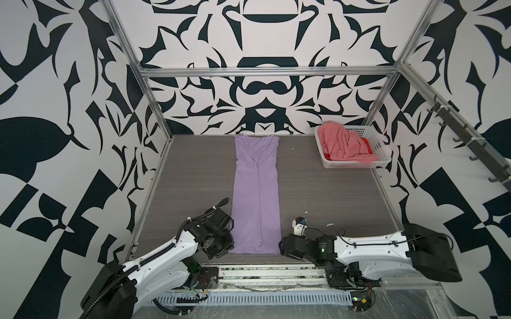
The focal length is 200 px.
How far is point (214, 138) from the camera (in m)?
1.23
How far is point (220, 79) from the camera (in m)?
1.00
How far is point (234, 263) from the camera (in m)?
0.79
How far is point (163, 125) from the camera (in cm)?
118.8
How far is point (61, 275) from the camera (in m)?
0.58
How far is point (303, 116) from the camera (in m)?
1.18
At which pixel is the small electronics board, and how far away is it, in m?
(359, 299), 0.719 m
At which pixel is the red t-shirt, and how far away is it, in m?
(369, 148), 1.093 m
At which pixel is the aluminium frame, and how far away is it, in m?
(393, 70), 0.946 m
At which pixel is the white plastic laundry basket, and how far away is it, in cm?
(378, 148), 107.7 cm
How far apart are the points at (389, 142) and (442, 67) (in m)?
0.39
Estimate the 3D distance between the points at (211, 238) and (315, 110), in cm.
88.7
